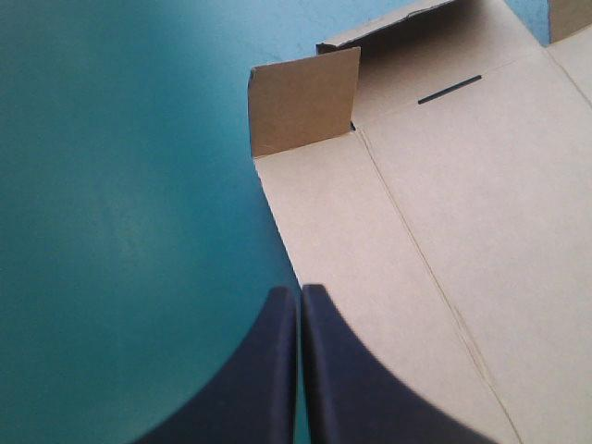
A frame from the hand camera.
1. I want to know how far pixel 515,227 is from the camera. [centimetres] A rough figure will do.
35 cm
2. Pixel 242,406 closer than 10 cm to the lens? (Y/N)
Y
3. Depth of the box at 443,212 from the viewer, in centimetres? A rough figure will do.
37 cm
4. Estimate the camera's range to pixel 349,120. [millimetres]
396 mm
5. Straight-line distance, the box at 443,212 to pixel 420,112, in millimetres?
95 mm
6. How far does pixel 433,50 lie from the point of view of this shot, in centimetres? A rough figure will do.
43 cm
